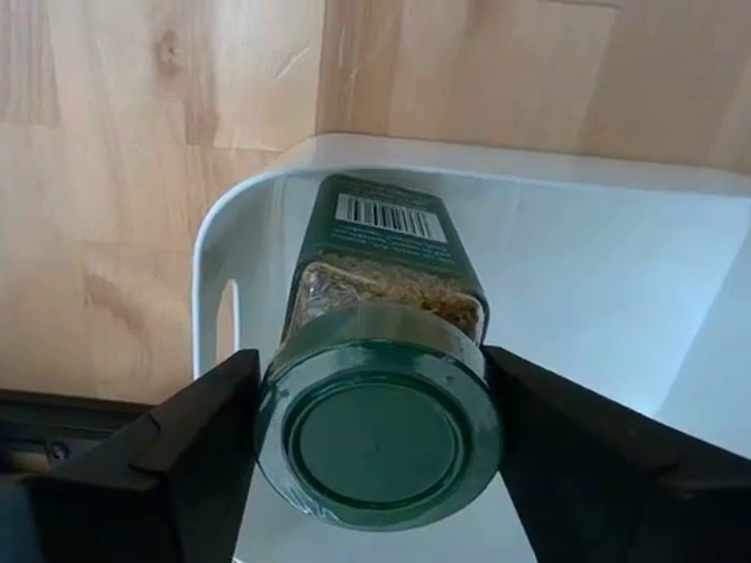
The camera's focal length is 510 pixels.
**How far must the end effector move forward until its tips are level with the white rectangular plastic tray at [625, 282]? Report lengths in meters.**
~0.09 m

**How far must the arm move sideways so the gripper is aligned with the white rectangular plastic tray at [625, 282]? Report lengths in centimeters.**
right: 11 cm

